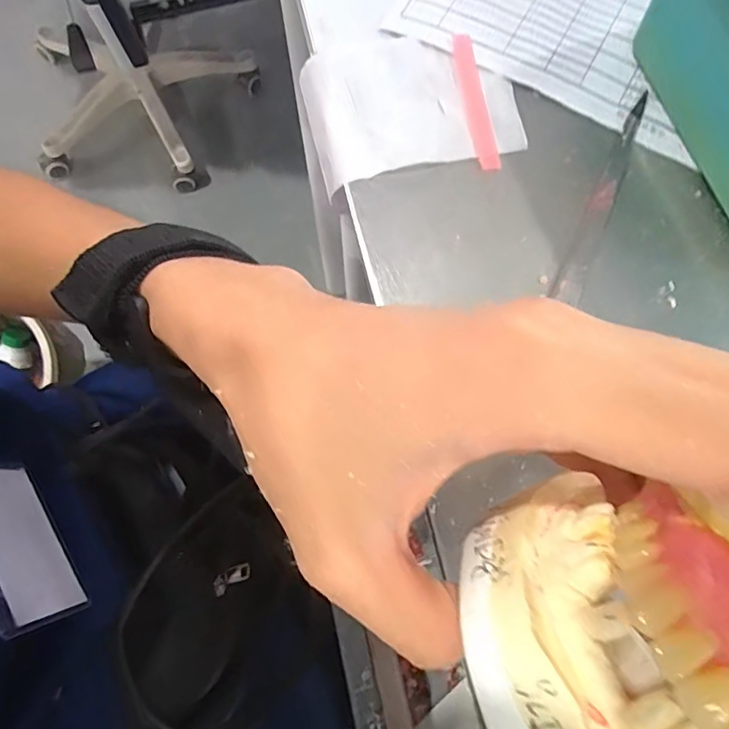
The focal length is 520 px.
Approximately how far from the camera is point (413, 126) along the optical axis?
249 mm

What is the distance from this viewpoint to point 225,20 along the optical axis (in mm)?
1166

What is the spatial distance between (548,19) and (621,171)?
9.4 cm

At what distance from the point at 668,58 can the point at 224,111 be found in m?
1.249

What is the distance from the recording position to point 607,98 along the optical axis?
0.250 metres

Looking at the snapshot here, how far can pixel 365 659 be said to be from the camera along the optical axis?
278 millimetres

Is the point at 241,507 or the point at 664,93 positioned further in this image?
the point at 241,507

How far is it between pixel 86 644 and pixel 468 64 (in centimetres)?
41.9

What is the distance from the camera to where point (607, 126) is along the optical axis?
0.247 m

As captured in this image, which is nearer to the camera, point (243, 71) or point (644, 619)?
point (644, 619)

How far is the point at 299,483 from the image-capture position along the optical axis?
12.1 centimetres

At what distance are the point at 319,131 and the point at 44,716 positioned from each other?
1.236 ft

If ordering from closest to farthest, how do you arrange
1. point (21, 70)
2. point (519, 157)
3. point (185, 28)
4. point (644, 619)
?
point (644, 619), point (519, 157), point (185, 28), point (21, 70)

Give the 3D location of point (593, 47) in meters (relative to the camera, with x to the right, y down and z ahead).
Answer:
(0.114, -0.158, 0.258)

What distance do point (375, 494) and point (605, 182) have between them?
197 millimetres

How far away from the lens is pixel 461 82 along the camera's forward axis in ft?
0.832

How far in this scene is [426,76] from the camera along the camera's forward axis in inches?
10.09

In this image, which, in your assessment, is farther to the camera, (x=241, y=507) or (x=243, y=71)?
(x=243, y=71)

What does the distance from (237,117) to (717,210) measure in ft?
4.231

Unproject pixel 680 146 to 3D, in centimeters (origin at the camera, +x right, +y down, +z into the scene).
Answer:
(15.1, -10.4, 24.7)

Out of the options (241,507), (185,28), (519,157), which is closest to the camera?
(519,157)

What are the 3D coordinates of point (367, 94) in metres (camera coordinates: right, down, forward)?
(0.001, -0.134, 0.257)

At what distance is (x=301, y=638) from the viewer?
41.5cm
